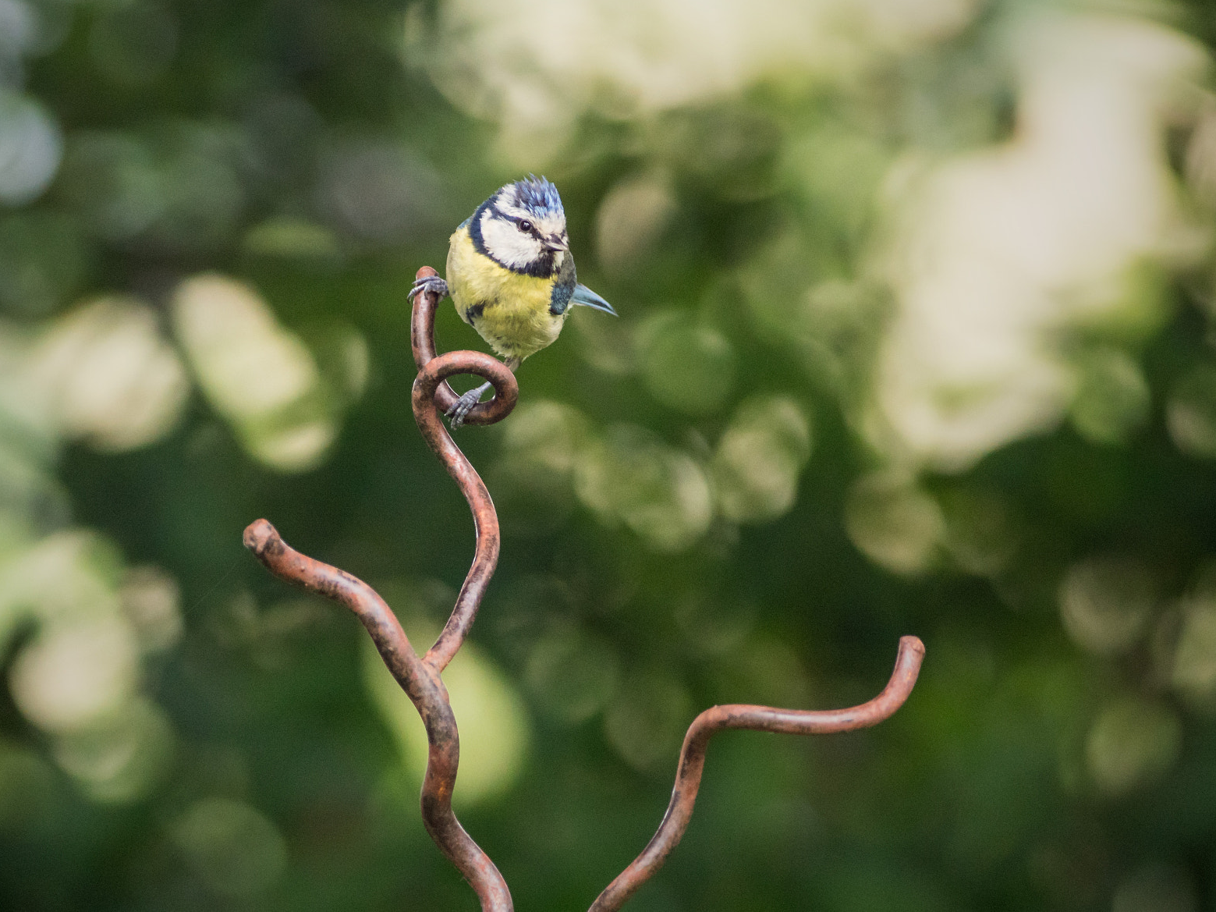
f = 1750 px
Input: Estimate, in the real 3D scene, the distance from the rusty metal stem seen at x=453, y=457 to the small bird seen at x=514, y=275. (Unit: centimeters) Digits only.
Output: 9.3
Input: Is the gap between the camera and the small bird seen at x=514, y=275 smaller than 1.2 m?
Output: Yes.
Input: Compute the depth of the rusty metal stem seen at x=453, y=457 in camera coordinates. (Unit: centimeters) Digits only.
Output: 58.2
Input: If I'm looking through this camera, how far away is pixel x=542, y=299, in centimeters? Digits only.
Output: 64.6
